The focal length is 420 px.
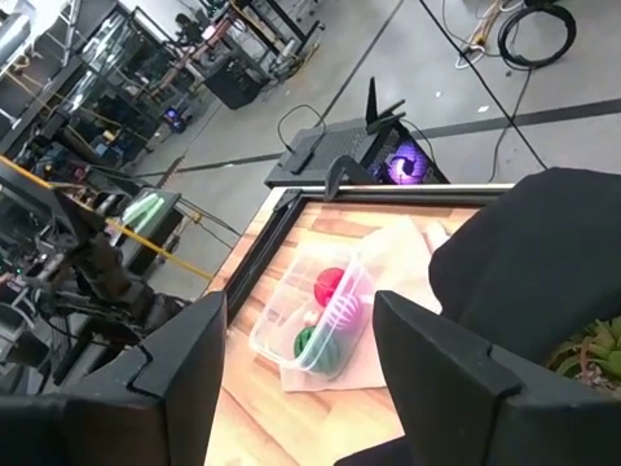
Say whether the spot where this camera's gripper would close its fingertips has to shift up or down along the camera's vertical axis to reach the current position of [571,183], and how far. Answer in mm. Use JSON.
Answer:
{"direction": "up", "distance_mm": 49}

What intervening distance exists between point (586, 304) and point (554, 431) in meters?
0.19

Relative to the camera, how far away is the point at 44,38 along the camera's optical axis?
4.15 m

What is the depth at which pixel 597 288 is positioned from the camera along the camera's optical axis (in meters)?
0.21

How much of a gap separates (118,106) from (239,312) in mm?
4669

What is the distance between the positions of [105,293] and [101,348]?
1.719 ft

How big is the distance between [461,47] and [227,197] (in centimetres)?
213.9

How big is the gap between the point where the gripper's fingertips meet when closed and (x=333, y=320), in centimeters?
44.1

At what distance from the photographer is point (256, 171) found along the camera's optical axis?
3.59 meters

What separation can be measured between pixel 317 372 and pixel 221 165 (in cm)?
411.1

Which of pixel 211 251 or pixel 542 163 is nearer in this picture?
pixel 542 163

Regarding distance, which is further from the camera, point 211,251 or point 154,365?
point 211,251

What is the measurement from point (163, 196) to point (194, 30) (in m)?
4.30

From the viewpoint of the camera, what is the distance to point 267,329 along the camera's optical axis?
694 millimetres

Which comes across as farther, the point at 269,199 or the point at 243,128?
the point at 243,128

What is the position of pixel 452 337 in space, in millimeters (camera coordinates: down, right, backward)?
(19, 26, -81)

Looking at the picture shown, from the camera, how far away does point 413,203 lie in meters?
0.66

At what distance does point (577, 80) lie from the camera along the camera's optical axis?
1788 mm

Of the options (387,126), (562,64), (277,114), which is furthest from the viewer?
(277,114)

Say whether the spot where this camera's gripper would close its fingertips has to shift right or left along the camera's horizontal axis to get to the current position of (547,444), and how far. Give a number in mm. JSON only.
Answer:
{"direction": "right", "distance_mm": 30}

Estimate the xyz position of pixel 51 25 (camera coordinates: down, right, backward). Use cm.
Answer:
(-218.1, -271.7, -413.6)

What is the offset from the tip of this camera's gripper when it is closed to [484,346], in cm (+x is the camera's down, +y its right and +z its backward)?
(0.1, 3.2, 3.2)

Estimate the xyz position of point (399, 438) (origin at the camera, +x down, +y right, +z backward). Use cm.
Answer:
(21.4, 9.1, -44.7)

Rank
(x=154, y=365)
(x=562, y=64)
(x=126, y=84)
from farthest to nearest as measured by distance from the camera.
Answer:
(x=126, y=84) > (x=562, y=64) > (x=154, y=365)

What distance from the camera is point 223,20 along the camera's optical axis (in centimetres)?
462.0

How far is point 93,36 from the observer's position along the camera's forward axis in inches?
171.74

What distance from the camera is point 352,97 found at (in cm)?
320.6
